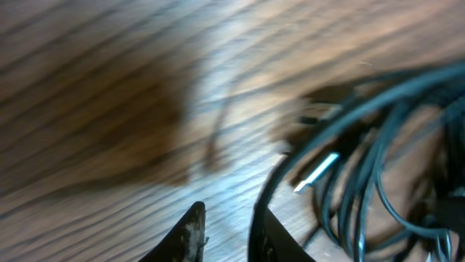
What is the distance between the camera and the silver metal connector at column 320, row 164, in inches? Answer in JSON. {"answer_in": 5.1}
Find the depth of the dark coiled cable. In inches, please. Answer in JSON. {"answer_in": 5.2}
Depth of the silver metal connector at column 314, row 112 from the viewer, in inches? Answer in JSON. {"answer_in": 4.6}
